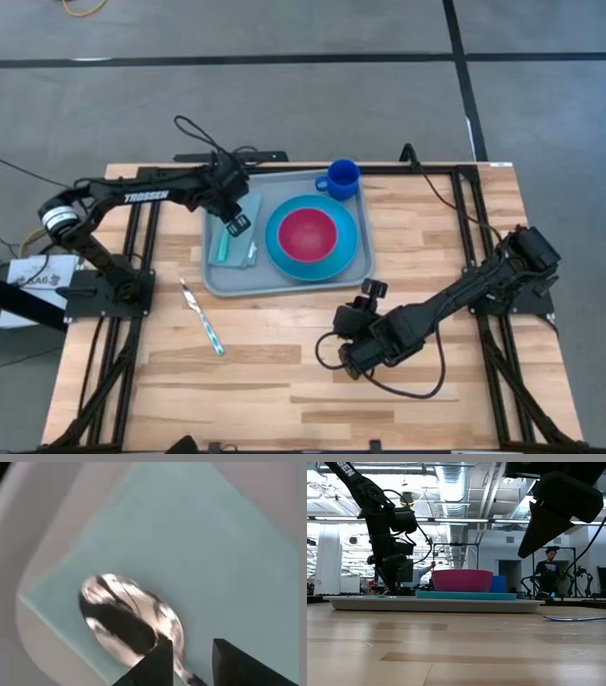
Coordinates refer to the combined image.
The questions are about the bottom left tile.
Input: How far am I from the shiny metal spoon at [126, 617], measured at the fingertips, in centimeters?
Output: It measures 6.0 centimeters.
